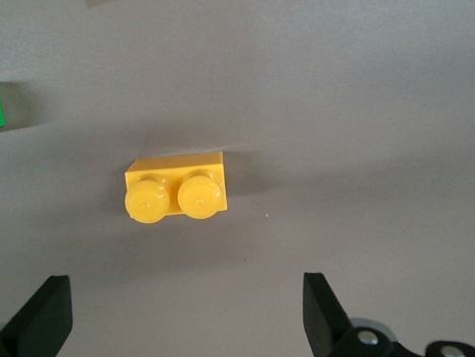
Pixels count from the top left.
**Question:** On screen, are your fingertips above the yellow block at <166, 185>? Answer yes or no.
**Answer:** No.

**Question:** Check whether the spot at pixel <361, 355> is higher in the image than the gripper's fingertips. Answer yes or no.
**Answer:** No.

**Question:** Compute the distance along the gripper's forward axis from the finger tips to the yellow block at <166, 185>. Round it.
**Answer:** Roughly 8 centimetres.

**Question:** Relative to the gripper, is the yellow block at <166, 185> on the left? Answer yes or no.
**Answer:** Yes.

